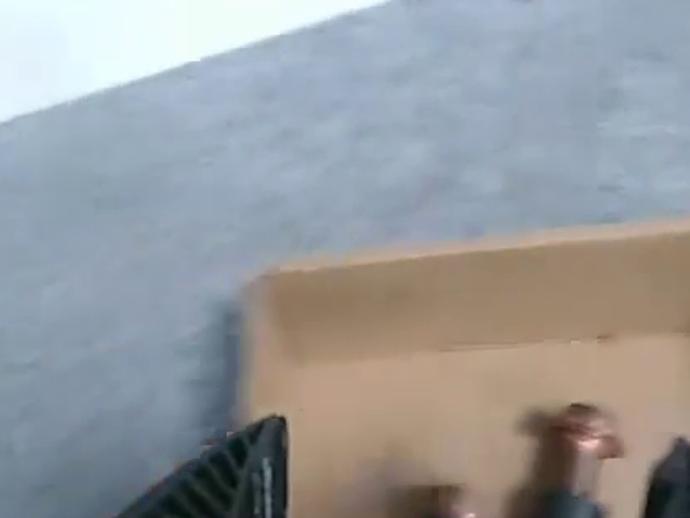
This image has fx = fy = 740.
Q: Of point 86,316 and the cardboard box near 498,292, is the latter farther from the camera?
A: No.
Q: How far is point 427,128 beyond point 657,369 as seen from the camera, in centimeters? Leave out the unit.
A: 7.6
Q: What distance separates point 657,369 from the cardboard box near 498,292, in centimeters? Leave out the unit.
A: 5.5
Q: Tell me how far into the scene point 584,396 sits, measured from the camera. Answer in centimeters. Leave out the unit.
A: 21.6
